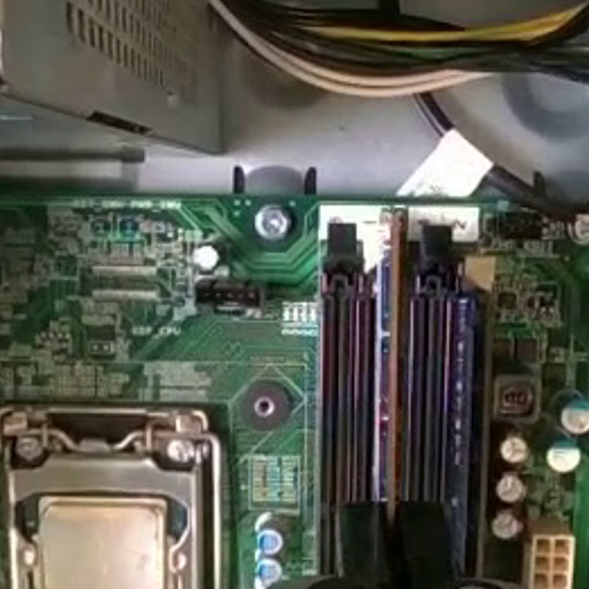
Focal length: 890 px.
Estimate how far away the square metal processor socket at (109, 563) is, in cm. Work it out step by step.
True size ≈ 3.1 cm
Opposite edges: (39, 563), (168, 563)
Size in pixels = 168 - 39 = 129 px
Distance from the camera = focal length · true size / size in pixels = 890 · 3.1 / 129 = 21.4 cm
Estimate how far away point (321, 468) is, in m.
0.205
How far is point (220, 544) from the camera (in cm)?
21.4
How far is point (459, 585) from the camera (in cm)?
12.5
